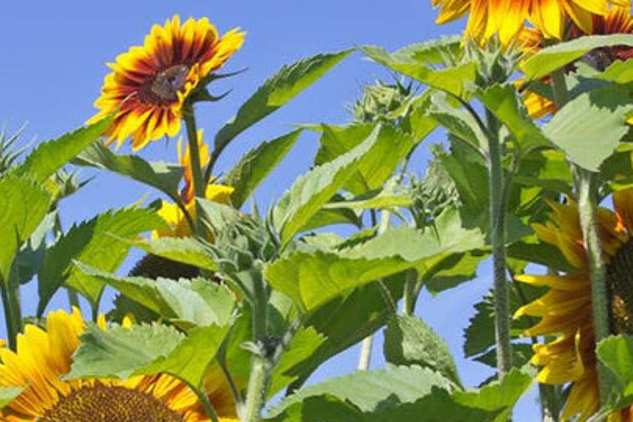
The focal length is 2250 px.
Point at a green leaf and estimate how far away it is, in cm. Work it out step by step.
Position in the image: (410, 408)
Opposite edges: (282, 402), (510, 411)
Span in pixels = √((510 − 282)² + (411 − 402)²) = 228 px
Physical span ≈ 12.9 cm
Depth = focal length × physical span / span in pixels = 2250 × 12.9 / 228 = 127.3 cm
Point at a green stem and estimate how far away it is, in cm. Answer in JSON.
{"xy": [500, 336], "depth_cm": 134.1}
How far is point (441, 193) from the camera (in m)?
1.661
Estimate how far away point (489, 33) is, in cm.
146.9
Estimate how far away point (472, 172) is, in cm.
147.6
